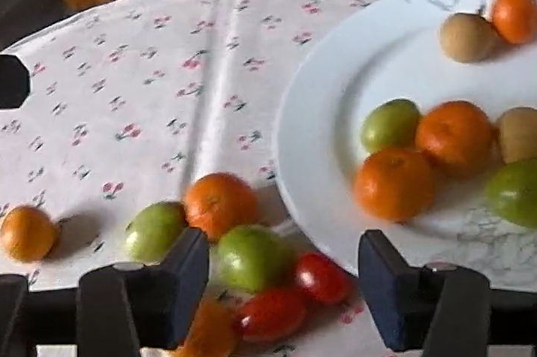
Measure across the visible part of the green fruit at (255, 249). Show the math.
Real size: about 2.8 cm
Edge pixels: (255, 225), (255, 292)
Size in the image = 292 - 225 = 67 px
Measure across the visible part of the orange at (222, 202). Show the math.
Real size: about 3.3 cm
Edge pixels: (187, 218), (252, 189)
Size in the image = sqrt((252 - 187)^2 + (218 - 189)^2) = 71 px
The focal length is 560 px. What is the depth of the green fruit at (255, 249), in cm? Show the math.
Depth = focal length * real size / size in the image = 560 * 2.8 / 67 = 23.4 cm
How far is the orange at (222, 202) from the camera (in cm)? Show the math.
Depth = focal length * real size / size in the image = 560 * 3.3 / 71 = 26.0 cm
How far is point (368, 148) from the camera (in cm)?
25.3
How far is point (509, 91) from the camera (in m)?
0.263
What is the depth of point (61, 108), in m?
0.382
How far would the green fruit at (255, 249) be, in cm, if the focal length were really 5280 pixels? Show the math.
Depth = focal length * real size / size in the image = 5280 * 2.8 / 67 = 220.7 cm
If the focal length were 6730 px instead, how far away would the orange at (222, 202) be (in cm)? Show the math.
Depth = focal length * real size / size in the image = 6730 * 3.3 / 71 = 312.8 cm
